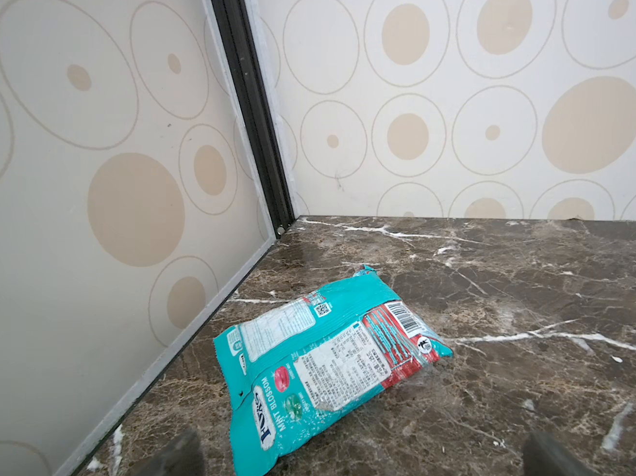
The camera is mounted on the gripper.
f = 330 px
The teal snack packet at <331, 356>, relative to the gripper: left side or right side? left
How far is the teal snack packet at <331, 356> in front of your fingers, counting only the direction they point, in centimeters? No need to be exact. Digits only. 13
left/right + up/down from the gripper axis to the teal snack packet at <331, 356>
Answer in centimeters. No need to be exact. left 2 and down 8
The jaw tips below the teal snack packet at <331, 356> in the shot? yes
